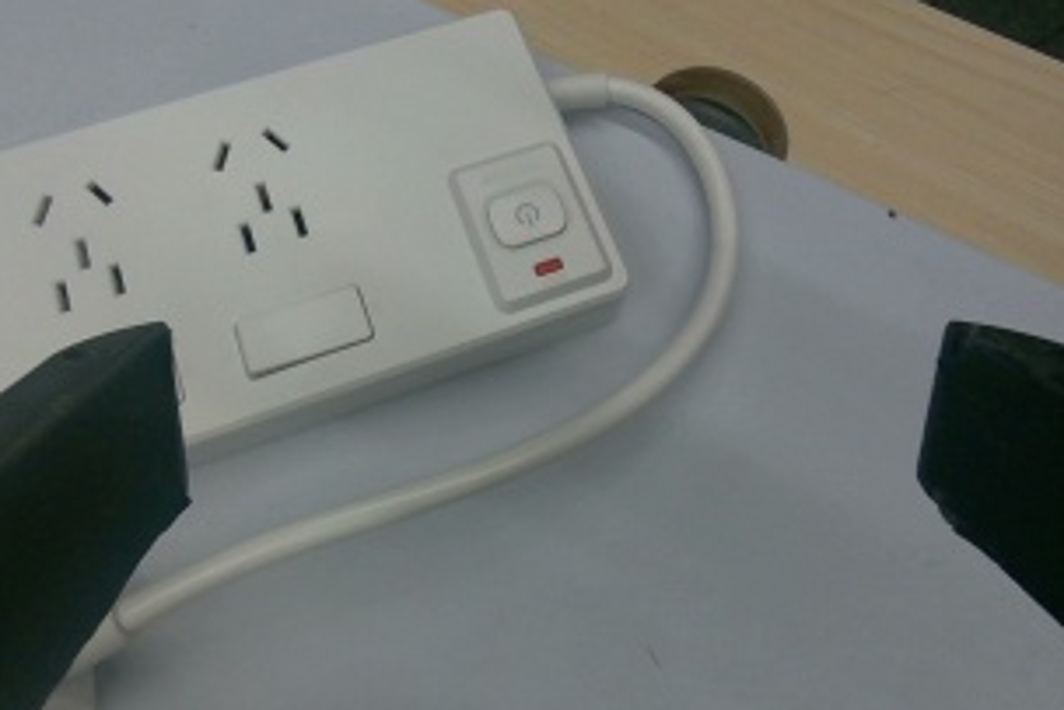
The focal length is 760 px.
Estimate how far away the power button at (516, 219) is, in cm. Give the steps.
True size ≈ 1.8 cm
Edges: (491, 228), (561, 204)
Size in pixels = √((561 - 491)² + (228 - 204)²) = 74 px
Depth = focal length · true size / size in pixels = 760 · 1.8 / 74 = 18.5 cm
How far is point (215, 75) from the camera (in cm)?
22.4
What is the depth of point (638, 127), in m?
0.220
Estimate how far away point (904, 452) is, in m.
0.191
